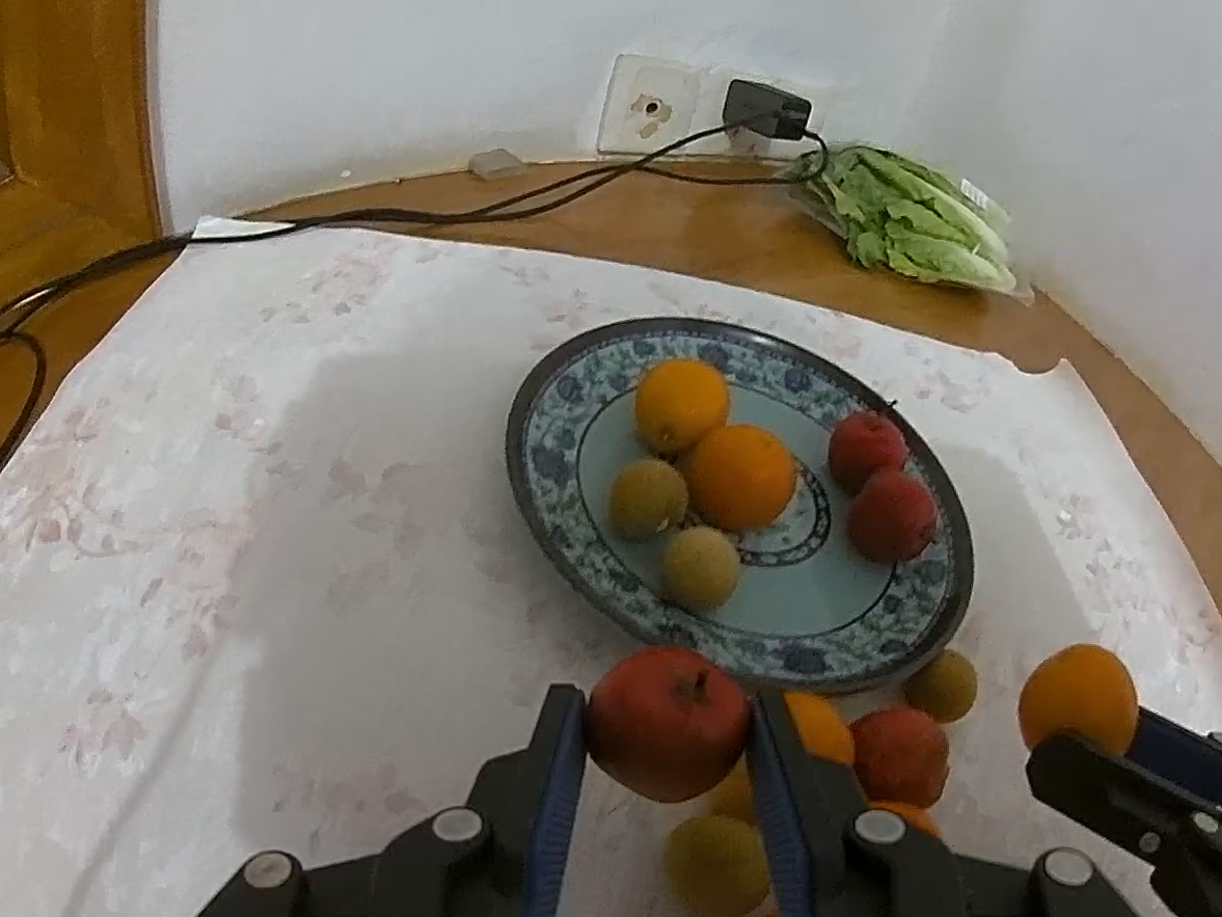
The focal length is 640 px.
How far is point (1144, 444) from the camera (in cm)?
41.3
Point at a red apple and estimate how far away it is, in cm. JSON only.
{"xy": [670, 733], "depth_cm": 10.5}
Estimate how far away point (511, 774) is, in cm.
9.2
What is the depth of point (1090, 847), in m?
0.173
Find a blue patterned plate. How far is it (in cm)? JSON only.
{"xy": [904, 643], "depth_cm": 19.4}
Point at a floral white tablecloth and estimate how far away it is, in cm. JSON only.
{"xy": [167, 559], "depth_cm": 15.6}
